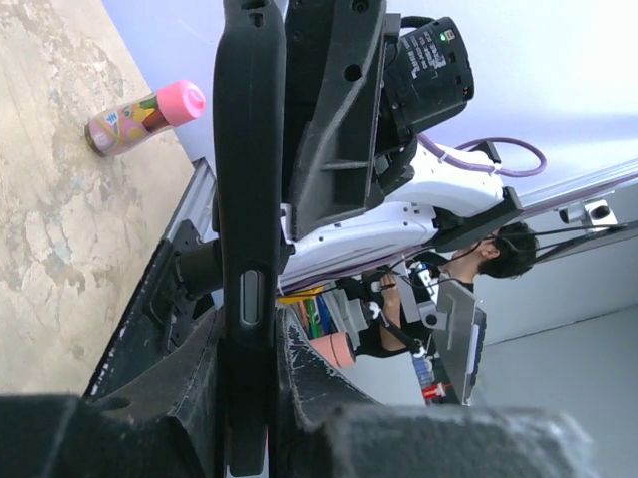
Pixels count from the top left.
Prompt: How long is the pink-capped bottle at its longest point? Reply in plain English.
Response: I'd guess 0.135 meters.

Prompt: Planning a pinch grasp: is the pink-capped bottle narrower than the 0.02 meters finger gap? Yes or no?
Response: no

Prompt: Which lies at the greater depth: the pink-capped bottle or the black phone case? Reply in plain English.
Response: The pink-capped bottle, I'd say.

